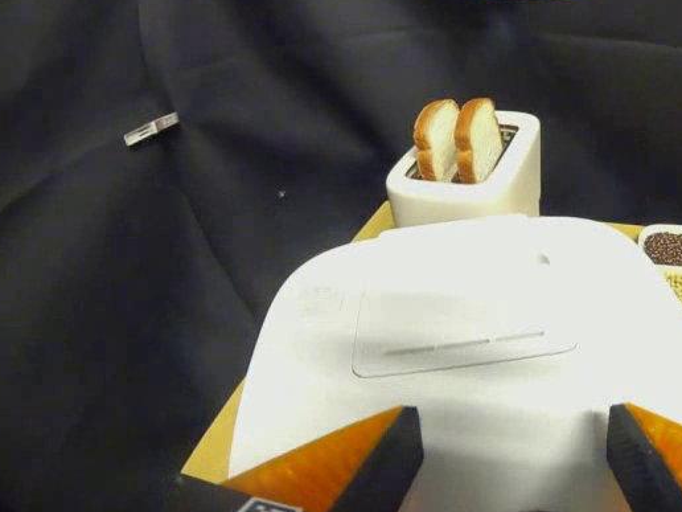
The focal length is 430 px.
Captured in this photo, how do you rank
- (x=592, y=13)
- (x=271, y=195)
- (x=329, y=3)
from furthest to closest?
(x=271, y=195) > (x=329, y=3) > (x=592, y=13)

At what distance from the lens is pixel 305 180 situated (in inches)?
28.95

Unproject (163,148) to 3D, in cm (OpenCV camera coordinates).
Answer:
(-34.6, -20.5, 71.5)

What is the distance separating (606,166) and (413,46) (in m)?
0.332

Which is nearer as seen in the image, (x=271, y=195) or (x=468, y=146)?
(x=468, y=146)

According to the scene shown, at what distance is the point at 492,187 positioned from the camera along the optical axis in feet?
1.196

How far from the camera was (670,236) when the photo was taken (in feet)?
1.328

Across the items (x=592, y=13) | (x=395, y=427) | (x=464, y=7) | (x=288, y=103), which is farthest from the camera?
(x=288, y=103)

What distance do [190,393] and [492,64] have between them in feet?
2.923

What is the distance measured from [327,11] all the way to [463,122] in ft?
1.067

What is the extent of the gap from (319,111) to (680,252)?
1.882 feet

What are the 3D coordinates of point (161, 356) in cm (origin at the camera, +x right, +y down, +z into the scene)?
(-38.3, 22.2, 78.7)

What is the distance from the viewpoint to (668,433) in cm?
9.7

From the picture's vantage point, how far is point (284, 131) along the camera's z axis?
0.683 m

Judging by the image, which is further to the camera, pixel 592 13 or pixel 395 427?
pixel 592 13

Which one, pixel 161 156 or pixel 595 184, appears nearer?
pixel 595 184

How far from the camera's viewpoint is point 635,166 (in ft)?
1.482

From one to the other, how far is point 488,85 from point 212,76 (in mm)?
464

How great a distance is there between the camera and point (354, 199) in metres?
0.727

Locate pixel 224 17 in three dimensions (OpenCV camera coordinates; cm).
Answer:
(-23.9, -42.1, 58.6)

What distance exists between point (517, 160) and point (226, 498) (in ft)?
1.345

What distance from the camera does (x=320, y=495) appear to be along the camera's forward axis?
101 millimetres

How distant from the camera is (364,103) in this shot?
23.64 inches
